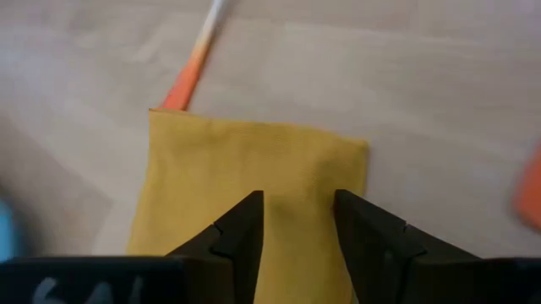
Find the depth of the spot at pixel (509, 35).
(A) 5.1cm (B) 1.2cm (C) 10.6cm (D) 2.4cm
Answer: (C) 10.6cm
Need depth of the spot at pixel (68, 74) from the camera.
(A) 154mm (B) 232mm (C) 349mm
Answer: (B) 232mm
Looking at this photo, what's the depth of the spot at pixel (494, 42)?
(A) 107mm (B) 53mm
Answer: (A) 107mm
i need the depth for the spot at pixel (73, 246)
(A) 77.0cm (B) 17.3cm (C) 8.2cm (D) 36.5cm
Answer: (B) 17.3cm
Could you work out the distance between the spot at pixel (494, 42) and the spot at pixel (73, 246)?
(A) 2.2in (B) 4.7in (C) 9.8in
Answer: (C) 9.8in
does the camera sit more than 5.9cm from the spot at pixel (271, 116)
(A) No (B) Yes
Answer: (B) Yes
